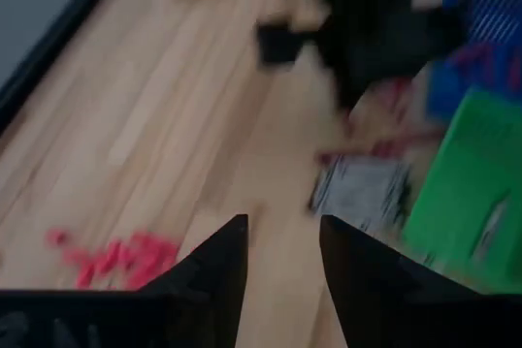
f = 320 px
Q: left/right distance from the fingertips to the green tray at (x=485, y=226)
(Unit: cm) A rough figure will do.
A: 20 centimeters to the right.
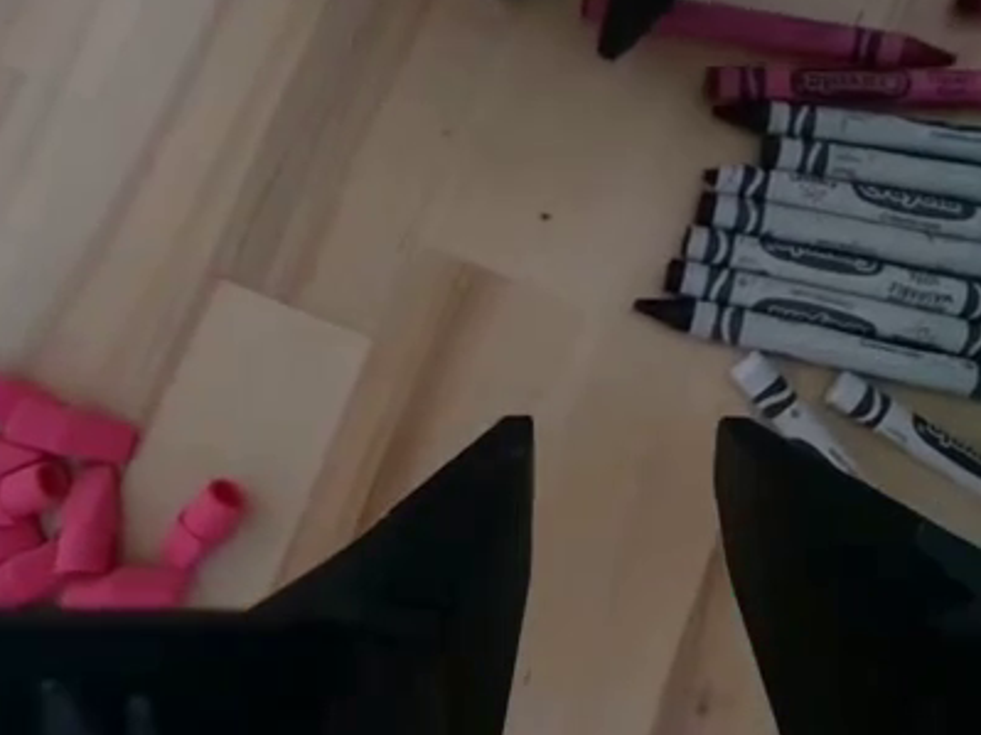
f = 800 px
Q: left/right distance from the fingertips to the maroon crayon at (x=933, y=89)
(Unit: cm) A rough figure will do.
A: 8 centimeters to the right.
